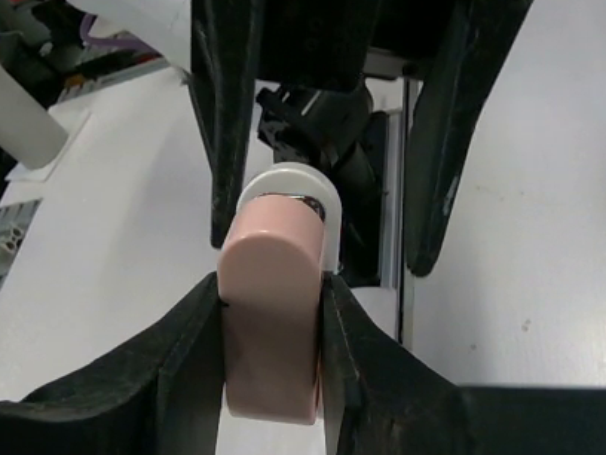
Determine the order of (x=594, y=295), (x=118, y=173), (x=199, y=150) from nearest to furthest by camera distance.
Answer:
(x=594, y=295), (x=199, y=150), (x=118, y=173)

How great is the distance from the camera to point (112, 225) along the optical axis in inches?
27.34

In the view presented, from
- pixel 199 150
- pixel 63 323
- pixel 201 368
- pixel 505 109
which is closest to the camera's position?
pixel 201 368

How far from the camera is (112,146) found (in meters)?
0.798

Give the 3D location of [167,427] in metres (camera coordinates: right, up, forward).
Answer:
(-0.018, -0.026, 0.076)

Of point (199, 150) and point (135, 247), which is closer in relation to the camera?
point (135, 247)

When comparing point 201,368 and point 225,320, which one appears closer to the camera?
point 201,368

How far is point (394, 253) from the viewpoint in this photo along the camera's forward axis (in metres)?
0.496

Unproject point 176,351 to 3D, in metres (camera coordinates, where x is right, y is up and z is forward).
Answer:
(-0.020, -0.020, 0.092)

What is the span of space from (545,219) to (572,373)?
0.126 metres

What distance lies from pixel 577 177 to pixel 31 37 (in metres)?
2.789

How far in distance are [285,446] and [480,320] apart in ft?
0.566

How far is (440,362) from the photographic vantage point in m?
0.429

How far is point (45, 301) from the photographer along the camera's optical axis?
66.6cm

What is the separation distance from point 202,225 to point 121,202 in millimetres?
148

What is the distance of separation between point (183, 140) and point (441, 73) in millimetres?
607

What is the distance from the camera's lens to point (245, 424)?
1.519 ft

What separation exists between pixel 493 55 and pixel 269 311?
88 millimetres

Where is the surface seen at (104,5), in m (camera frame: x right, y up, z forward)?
(-0.155, 0.173, 0.446)

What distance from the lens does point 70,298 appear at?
0.649 metres

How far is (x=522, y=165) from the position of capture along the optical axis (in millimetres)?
494

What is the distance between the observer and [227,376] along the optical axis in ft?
0.439
